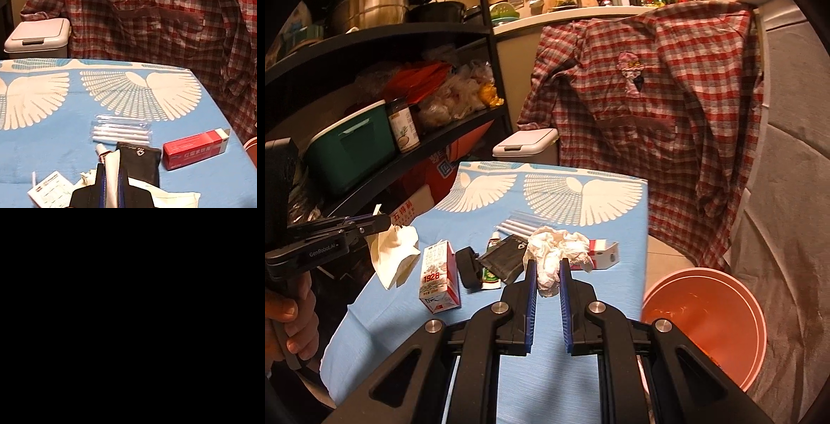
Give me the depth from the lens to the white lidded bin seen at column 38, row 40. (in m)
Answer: 0.582
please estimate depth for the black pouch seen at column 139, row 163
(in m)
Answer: 0.314
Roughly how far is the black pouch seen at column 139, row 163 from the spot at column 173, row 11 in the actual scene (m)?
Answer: 0.538
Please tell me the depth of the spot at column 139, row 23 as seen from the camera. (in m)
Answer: 0.740
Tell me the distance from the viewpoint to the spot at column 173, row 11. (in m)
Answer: 0.669
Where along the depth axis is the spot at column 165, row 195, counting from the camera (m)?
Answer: 0.137
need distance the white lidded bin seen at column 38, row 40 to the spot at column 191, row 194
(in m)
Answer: 0.586
